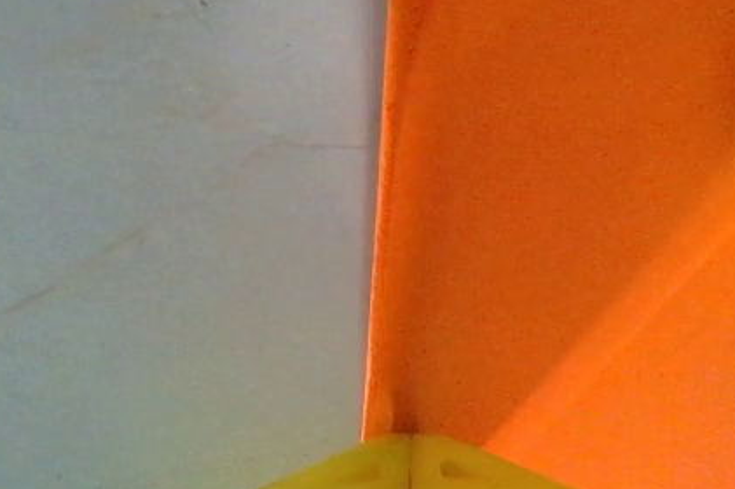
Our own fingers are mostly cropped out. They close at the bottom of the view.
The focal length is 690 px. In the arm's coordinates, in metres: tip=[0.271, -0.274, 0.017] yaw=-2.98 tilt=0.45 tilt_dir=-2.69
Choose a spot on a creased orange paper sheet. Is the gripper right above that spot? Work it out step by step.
Creased orange paper sheet: pixel (617, 287)
Where the gripper would land: (408, 468)
Gap right in the picture ≈ 0.032 m
Gap up in the picture ≈ 0.022 m
Picture right, in the arm's axes = (cos(yaw), sin(yaw)) = (cos(-2.98), sin(-2.98)) = (-0.987, -0.161)
Picture up, in the arm's axes = (-sin(yaw), cos(yaw)) = (0.161, -0.987)
Move = gap right × picture right + gap up × picture up = 0.032 × (-0.987, -0.161) + 0.022 × (0.161, -0.987) = (-0.028, -0.027) m
New position = tip + move = (0.271, -0.274) + (-0.028, -0.027) = (0.243, -0.301) m
Length of the move = √((-0.028)² + (-0.027)²) = 0.039 m
Lined up (within 0.02 m)? 0.039 ≥ 0.02, so no
